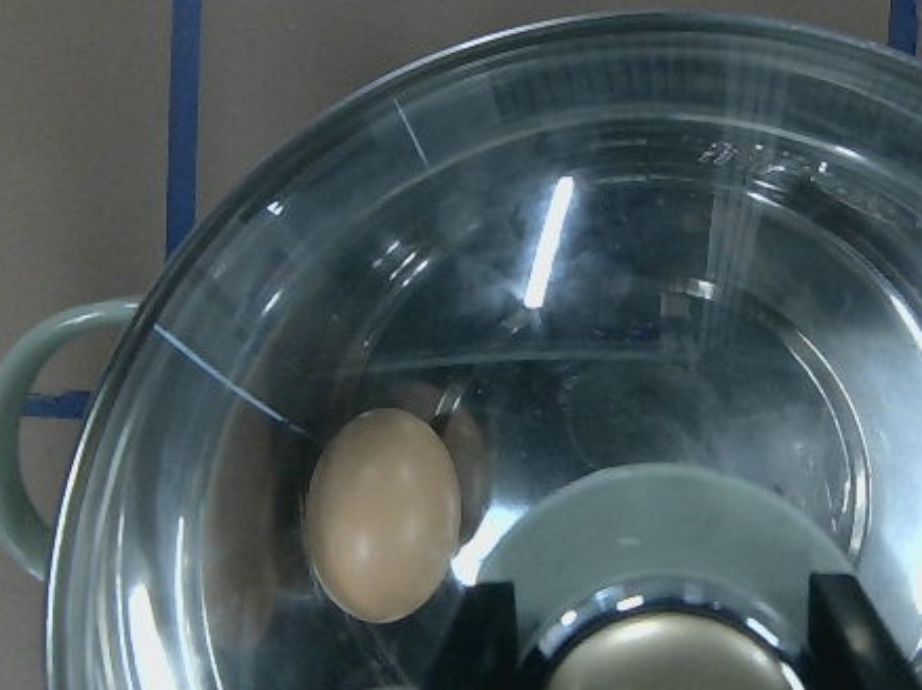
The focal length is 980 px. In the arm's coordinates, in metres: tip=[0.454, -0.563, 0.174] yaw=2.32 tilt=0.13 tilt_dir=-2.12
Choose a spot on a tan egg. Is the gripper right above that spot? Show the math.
Tan egg: at (384, 499)
Spot straight below the gripper: (655, 630)
Gap right in the image: about -0.069 m
Gap up in the image: about 0.002 m
Image right, in the arm's axes = (cos(yaw), sin(yaw)) = (cos(2.32), sin(2.32)) = (-0.681, 0.732)
Image up, in the arm's axes = (-sin(yaw), cos(yaw)) = (-0.732, -0.681)
Move = gap right * image right + gap up * image up = -0.069 * (-0.681, 0.732) + 0.002 * (-0.732, -0.681) = (0.046, -0.052) m
Goal = tip + move = (0.454, -0.563) + (0.046, -0.052) = (0.500, -0.615) m
Distance to move = sqrt(0.046^2 + (-0.052)^2) = 0.069 m
Lined up (within 0.02 m)? 0.069 >= 0.02, so no
